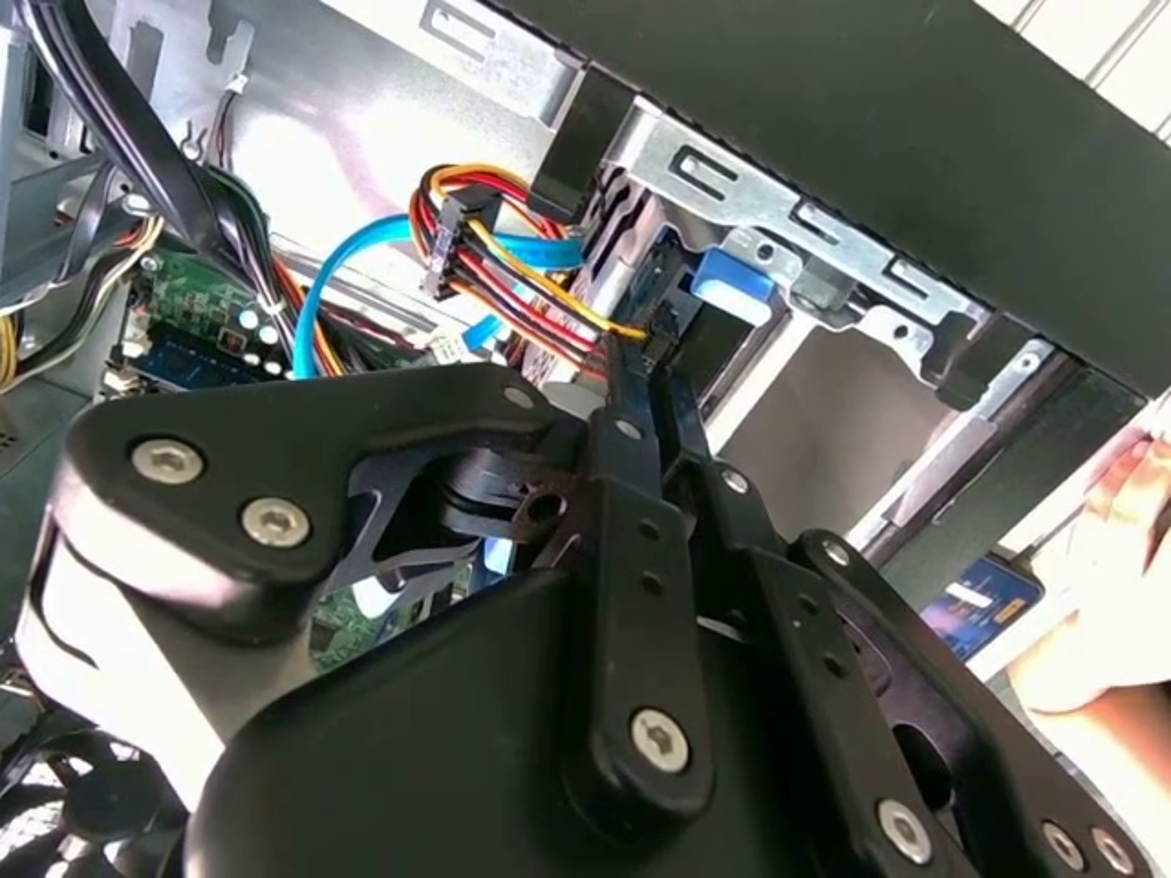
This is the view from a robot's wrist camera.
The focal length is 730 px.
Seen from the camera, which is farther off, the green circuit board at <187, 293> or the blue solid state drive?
the blue solid state drive
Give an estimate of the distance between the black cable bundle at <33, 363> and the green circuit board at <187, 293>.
approximately 7.3cm
